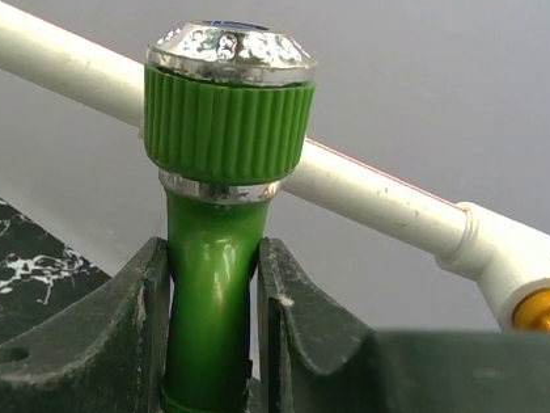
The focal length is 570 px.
Prompt: Determine whether pixel [181, 123] is positioned at a distance of less than 7.6 centimetres from the camera. Return a boolean.
Response: False

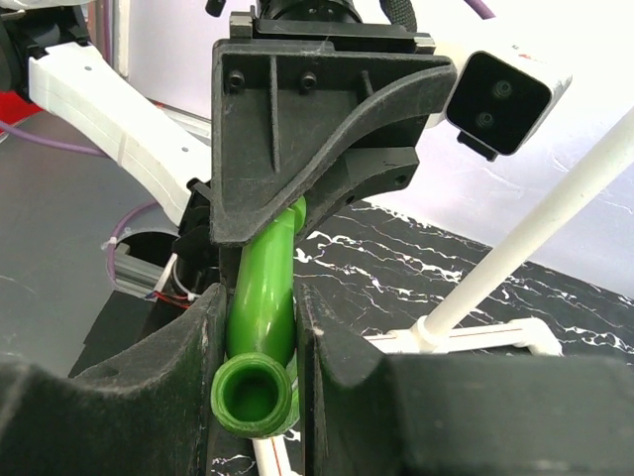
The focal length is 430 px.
Prompt: Determine whether pixel [30, 56] is positioned at a distance of less than 20 centimetres from the camera. Return a boolean.
Response: False

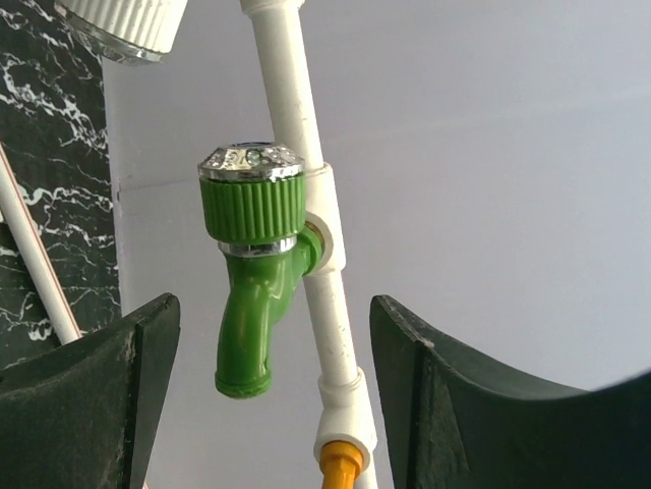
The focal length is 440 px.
Prompt: Determine whether pixel [369, 242] is positioned at a distance of less than 100 centimetres from the camera. Return a boolean.
Response: True

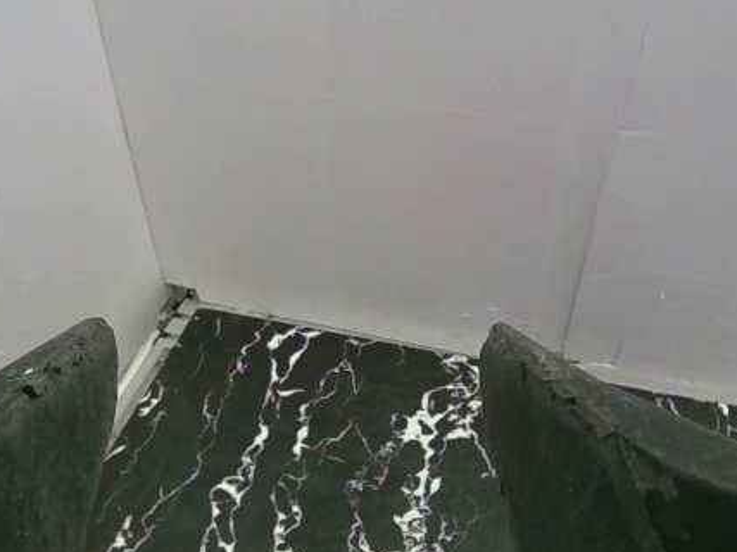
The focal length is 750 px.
Prompt: Determine whether pixel [301, 366] is positioned at a distance of less than 130 centimetres from the camera. Return a boolean.
Response: True

